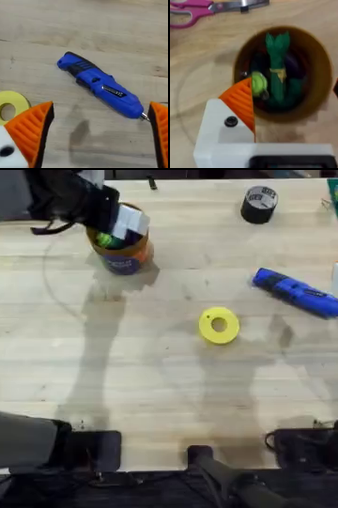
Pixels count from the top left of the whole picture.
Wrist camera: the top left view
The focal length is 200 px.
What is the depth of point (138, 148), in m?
0.42
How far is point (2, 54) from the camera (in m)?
0.45
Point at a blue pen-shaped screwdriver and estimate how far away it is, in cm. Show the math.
Location: (101, 86)
Endpoints: (97, 96), (112, 76)
Span in the image = √((112 - 97)² + (96 - 76)²) = 25 px
Physical span ≈ 5.2 cm
Depth = focal length × physical span / span in the image = 200 × 5.2 / 25 = 41.6 cm
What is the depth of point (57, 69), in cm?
44.9
